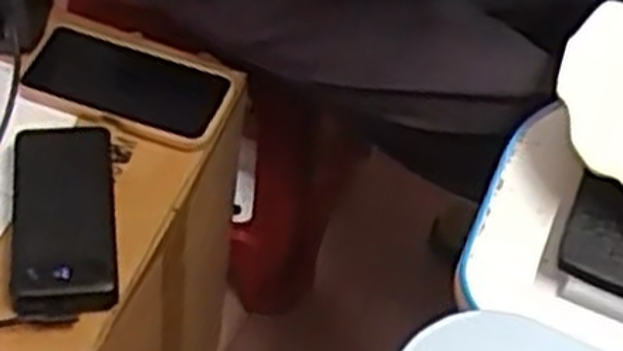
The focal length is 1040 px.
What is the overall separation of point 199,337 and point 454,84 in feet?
1.50

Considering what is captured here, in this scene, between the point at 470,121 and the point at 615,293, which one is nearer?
the point at 615,293

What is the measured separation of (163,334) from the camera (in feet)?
2.83

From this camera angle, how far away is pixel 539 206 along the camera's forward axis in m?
0.58

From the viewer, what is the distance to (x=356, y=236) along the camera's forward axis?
1326 millimetres

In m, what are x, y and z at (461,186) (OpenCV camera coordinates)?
(0.122, 0.009, 0.855)

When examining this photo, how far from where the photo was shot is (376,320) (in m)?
1.25

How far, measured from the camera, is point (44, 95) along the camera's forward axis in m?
0.81

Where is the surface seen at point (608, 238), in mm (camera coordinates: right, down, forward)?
(154, 33, 548)

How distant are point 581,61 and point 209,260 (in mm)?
582

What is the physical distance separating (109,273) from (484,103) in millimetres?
312

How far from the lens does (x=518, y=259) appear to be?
0.57 metres

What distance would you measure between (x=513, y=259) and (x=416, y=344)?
0.516 ft

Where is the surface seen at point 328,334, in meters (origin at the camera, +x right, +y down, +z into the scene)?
(0.020, 0.191, 1.251)

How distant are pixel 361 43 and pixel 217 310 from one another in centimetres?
47.1

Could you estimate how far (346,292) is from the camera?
4.210 feet

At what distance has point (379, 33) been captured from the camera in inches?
32.43

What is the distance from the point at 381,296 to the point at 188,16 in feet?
1.75

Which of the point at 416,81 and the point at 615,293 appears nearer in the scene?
the point at 615,293

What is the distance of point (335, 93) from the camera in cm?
84.8
